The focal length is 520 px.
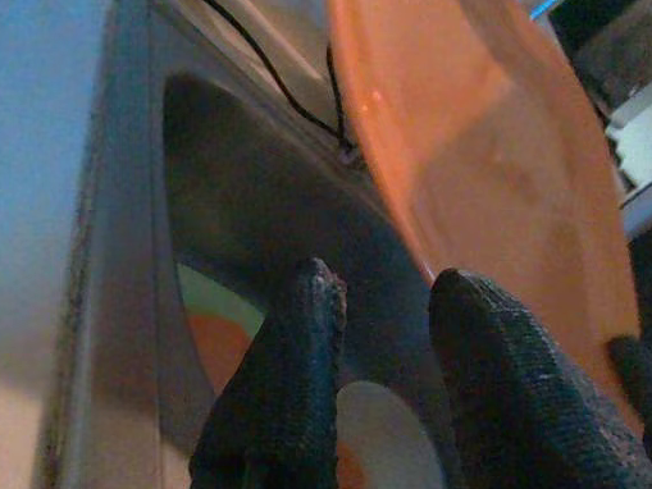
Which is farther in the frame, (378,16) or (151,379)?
(378,16)

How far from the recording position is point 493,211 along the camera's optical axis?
0.219m

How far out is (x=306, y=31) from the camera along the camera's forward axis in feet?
1.563

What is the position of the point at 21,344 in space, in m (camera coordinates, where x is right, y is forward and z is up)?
(-0.067, 0.115, -0.022)

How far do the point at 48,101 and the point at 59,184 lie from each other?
44 millimetres

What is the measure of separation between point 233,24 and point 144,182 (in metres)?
0.298

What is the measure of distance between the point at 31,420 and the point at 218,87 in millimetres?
298

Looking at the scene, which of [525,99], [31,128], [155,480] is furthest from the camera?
[525,99]

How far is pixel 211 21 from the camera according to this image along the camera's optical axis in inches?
16.98

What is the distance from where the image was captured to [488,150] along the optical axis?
229mm

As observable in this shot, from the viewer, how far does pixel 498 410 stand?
0.218ft

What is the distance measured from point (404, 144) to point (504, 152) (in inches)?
3.52

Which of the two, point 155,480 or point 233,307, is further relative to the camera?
point 233,307

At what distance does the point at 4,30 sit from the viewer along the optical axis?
0.194m

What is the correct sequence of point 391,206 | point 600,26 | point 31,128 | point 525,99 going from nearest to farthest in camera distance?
point 391,206 < point 31,128 < point 525,99 < point 600,26

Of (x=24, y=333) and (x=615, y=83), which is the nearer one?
(x=24, y=333)

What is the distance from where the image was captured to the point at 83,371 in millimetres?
119

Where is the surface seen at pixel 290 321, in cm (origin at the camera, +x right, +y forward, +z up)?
(-0.5, 7.9, -1.2)

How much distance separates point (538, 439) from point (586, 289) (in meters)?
0.211

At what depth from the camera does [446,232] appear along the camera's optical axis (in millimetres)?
181

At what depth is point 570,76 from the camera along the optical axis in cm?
28.3

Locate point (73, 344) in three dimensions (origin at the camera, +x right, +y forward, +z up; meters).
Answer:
(-0.060, 0.124, -0.024)

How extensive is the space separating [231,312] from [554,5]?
15.68 inches
